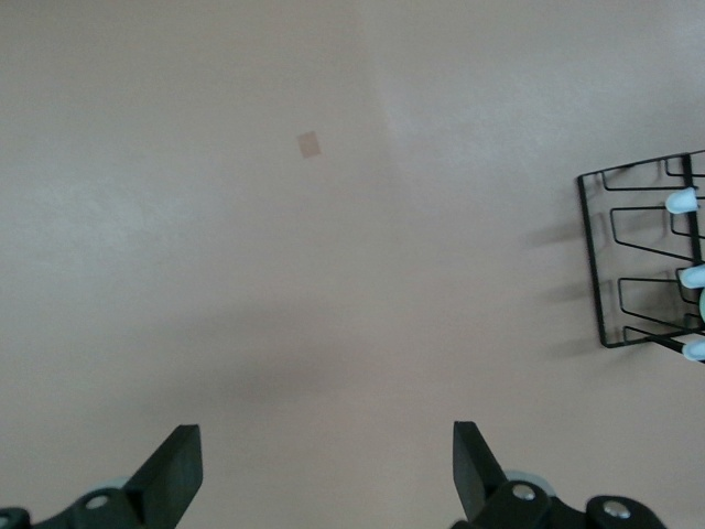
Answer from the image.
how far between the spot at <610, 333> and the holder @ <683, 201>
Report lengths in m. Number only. 0.229
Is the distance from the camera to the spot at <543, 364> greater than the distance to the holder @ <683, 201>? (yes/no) Yes.
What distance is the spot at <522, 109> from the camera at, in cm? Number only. 52.4
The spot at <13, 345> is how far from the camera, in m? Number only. 0.594
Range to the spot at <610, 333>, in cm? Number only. 55.4
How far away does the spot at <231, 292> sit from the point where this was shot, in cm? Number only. 57.0
